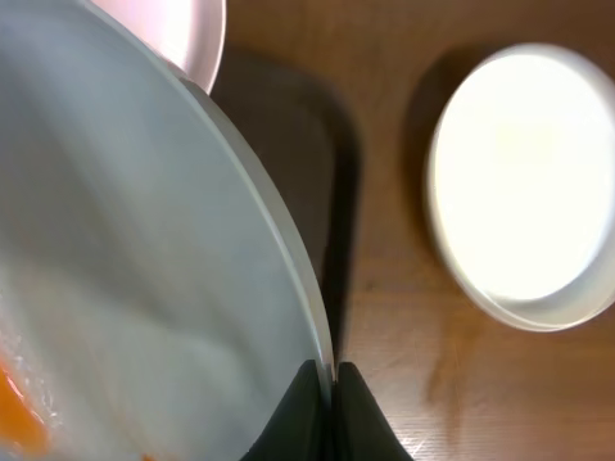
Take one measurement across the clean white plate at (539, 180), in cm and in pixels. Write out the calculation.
True size: about 19.9 cm
Edges: (540, 44), (540, 331)
Apparent size = 331 - 44 = 287 px
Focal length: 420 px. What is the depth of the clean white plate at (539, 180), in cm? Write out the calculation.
Distance from the camera = focal length * true size / apparent size = 420 * 19.9 / 287 = 29.1 cm
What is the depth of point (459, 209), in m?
0.27
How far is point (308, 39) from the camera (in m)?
0.25
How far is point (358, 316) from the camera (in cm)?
24.6
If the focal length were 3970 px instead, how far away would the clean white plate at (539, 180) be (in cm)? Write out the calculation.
Distance from the camera = focal length * true size / apparent size = 3970 * 19.9 / 287 = 275.3 cm
